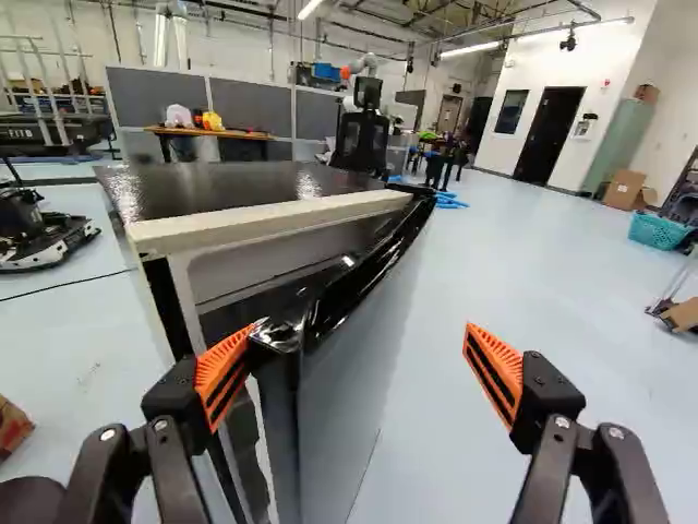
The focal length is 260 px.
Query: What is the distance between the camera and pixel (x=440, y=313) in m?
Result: 1.5m
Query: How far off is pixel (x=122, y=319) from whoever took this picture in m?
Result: 1.2m
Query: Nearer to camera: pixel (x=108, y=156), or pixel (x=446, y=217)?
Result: pixel (x=446, y=217)
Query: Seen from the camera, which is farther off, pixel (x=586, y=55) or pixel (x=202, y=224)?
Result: pixel (x=586, y=55)
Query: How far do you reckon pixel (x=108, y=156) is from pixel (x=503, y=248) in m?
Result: 6.3m
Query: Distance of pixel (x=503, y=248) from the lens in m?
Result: 2.5m
